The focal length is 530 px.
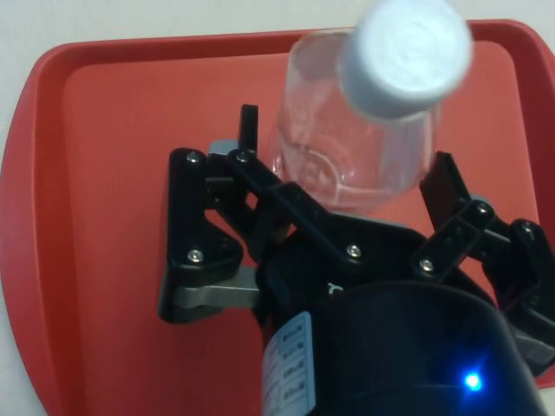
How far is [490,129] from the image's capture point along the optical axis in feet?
1.27

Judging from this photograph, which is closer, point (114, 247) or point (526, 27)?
point (114, 247)

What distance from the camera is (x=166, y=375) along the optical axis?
0.34m

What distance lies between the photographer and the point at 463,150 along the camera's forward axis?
38.2 cm

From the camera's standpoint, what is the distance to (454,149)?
0.38 metres

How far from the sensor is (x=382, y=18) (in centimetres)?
15.7

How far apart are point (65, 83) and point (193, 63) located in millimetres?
86

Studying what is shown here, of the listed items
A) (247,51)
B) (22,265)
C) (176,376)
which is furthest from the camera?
(247,51)

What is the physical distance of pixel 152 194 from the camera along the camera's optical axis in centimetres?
35.3

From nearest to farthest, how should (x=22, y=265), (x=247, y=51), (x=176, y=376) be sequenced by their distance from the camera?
(x=22, y=265)
(x=176, y=376)
(x=247, y=51)

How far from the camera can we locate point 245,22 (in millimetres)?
374

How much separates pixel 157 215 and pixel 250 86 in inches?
4.34

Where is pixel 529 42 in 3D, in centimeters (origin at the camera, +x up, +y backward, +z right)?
(12.6, -38.3, 18.0)

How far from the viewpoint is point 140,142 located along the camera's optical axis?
1.168 feet

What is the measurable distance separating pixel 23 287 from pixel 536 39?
381 mm

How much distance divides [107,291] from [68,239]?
0.04 meters

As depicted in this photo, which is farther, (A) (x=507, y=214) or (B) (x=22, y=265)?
(A) (x=507, y=214)

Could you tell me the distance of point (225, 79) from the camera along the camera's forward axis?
1.205 ft

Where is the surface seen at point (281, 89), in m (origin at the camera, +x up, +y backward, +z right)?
(0.090, -0.370, 0.002)

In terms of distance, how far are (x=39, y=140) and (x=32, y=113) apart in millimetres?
18

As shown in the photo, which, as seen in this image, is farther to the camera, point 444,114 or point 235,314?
point 444,114

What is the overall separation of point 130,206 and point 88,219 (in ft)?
0.09

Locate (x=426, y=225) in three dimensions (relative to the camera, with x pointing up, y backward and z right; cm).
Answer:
(-0.6, -37.2, 10.4)
